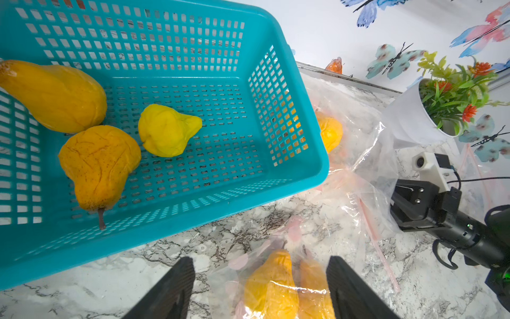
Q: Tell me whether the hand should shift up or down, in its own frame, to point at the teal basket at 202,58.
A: Up
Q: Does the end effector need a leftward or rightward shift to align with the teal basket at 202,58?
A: Left
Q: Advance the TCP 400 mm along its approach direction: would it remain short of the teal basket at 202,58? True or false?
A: False
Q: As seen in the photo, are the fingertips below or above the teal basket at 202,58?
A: Below
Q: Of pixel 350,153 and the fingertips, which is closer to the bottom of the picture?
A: The fingertips
